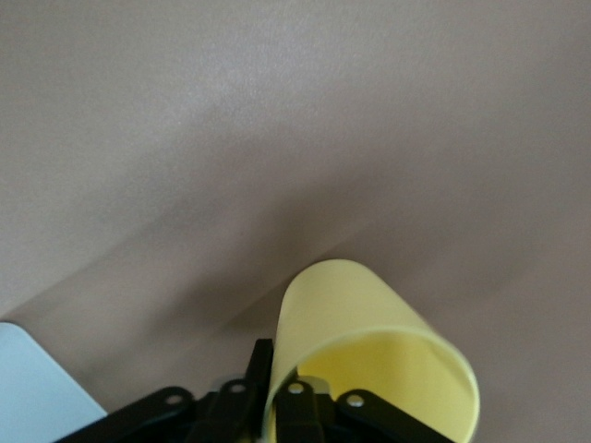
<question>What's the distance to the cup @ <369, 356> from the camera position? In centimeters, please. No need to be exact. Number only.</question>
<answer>20</answer>
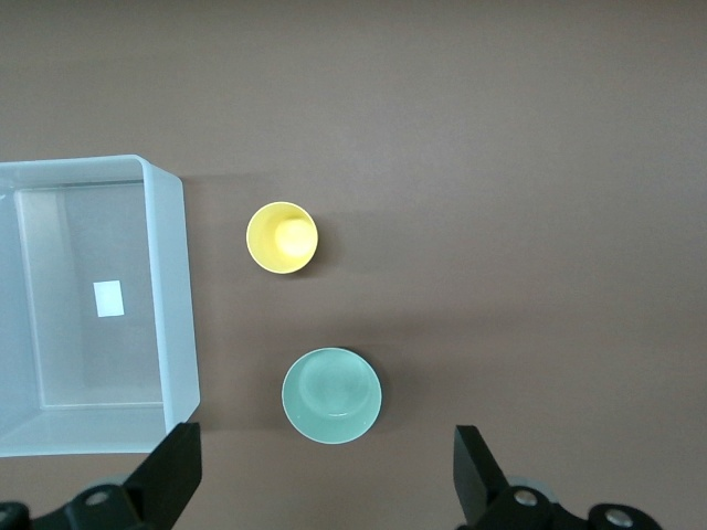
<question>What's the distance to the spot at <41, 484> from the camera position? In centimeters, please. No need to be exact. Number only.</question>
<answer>59</answer>
